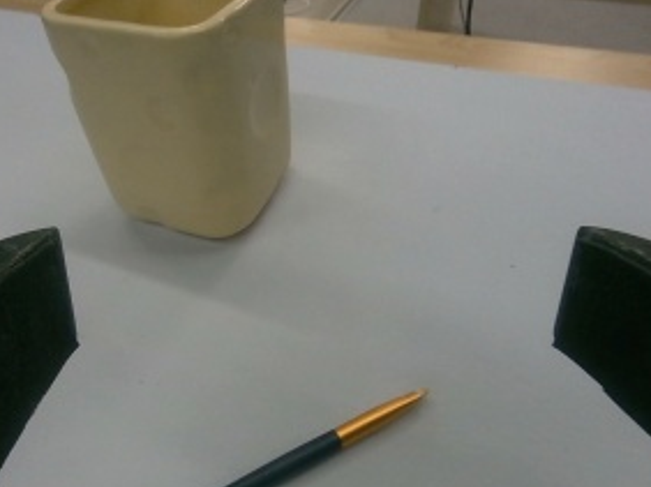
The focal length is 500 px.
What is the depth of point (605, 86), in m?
0.339
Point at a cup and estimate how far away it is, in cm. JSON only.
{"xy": [169, 47], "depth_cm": 18.2}
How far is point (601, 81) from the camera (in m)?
0.374
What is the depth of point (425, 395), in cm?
19.5
